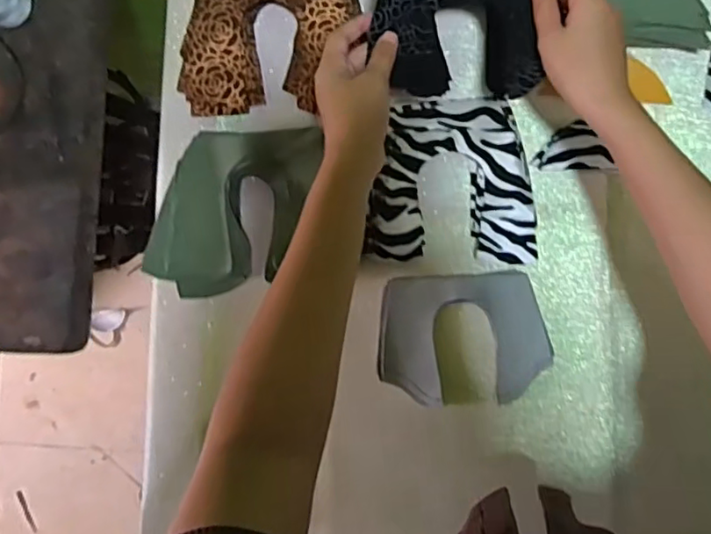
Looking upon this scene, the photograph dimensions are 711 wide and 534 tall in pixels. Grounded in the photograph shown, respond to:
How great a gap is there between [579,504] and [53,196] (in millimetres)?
583

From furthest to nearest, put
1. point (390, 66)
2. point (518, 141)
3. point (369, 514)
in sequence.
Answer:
point (369, 514)
point (518, 141)
point (390, 66)

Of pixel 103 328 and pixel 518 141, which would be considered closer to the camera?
pixel 518 141

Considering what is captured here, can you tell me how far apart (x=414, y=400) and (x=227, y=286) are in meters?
0.196

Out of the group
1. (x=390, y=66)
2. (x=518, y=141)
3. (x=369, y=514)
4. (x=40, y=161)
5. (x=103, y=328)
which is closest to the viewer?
(x=390, y=66)

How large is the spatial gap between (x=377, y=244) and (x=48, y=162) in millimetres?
343

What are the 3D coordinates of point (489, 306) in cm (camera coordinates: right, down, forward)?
(12.3, 3.5, 53.7)

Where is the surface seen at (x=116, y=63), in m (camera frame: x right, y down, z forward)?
(-0.407, -0.354, 1.058)

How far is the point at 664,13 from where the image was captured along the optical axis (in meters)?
0.463

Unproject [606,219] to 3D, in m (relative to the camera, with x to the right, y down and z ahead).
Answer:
(0.227, -0.043, 0.510)

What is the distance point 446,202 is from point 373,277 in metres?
0.097

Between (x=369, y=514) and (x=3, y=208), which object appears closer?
(x=369, y=514)

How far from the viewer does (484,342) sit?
0.540 meters

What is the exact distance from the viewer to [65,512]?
146.9 cm

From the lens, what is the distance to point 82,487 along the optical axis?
4.800 ft

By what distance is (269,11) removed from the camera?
56.7cm

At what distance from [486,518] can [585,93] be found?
303 millimetres

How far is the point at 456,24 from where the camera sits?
0.521 metres

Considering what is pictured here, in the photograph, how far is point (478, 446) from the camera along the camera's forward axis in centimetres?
54.1

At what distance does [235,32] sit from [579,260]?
1.246 ft

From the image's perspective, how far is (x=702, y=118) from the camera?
48.5 cm

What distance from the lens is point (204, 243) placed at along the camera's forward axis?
0.545 m

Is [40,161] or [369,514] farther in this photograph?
[40,161]
